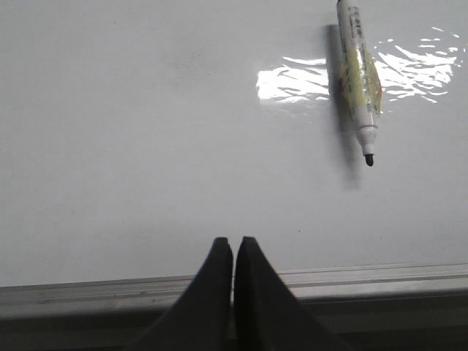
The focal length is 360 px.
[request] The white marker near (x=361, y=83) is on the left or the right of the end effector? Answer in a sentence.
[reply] In this image, the white marker near (x=361, y=83) sits on the gripper's right.
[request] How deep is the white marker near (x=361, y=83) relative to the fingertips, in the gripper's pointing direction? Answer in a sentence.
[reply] Ignoring sideways offset, the white marker near (x=361, y=83) is ahead of the fingertips along the gripper's pointing direction by 14.6 cm.
